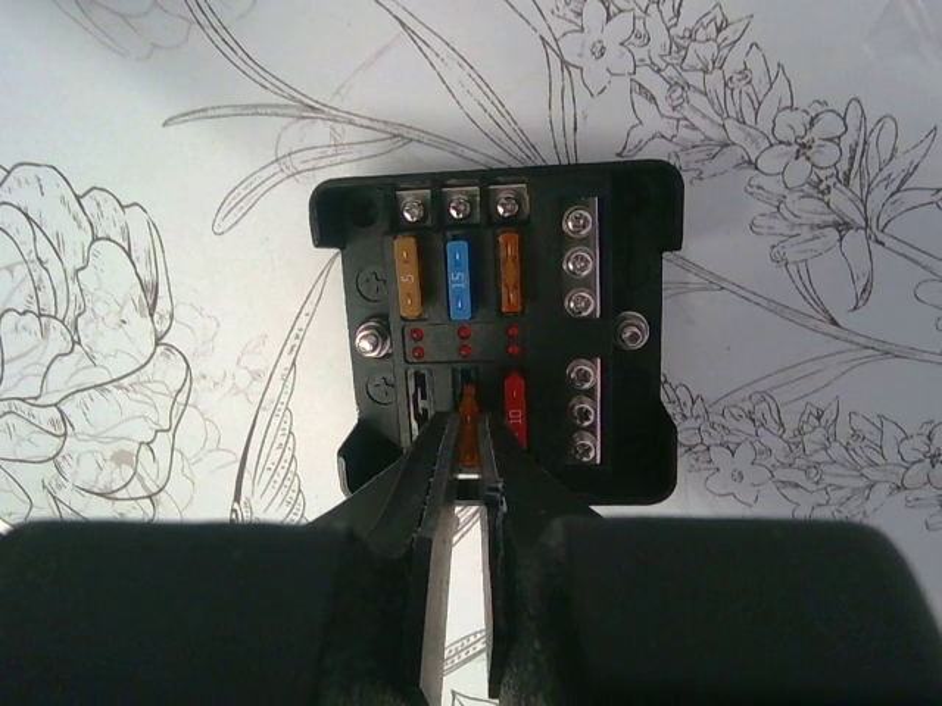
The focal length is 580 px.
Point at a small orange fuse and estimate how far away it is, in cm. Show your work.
Position in the image: (468, 408)
Endpoints: (469, 384), (469, 466)
Size in the image = 466 - 384 = 82 px
Actual size ≈ 2.1 cm
Distance = focal length · actual size / size in the image = 580 · 2.1 / 82 = 14.9 cm
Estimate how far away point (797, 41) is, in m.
0.150
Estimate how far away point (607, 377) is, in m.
0.145
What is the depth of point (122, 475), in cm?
19.9
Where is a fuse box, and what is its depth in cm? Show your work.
Position in the image: (508, 283)
Endpoints: (349, 333), (660, 333)
Size in the image = 660 - 349 = 311 px
Actual size ≈ 7.9 cm
Distance = focal length · actual size / size in the image = 580 · 7.9 / 311 = 14.7 cm
